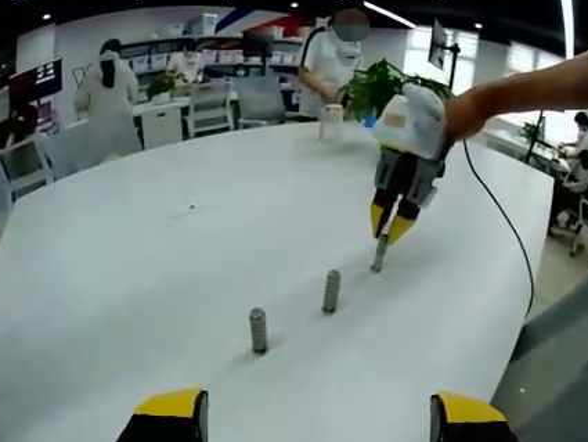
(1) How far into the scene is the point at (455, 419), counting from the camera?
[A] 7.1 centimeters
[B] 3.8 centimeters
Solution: [A]
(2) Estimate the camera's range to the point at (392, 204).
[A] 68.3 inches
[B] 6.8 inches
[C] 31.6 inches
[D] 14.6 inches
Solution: [D]
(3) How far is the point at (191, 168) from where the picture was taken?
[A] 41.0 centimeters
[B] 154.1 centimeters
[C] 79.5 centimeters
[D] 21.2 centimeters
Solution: [C]
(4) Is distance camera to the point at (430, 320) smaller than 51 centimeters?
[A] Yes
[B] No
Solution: [A]
